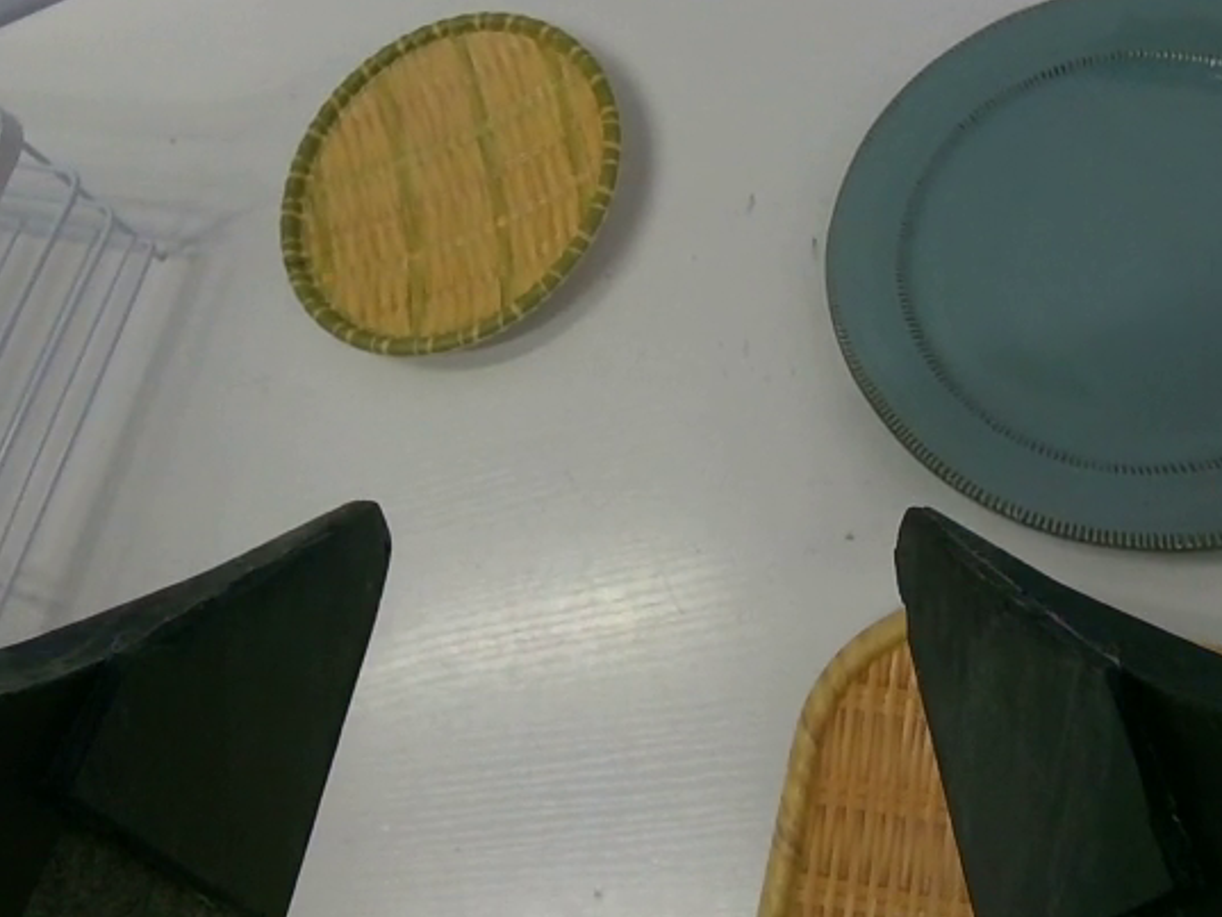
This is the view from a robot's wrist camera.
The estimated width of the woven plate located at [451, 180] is 0.175 m.
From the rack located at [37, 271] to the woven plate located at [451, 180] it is 0.271 m.
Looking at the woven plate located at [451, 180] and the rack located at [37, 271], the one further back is the rack.
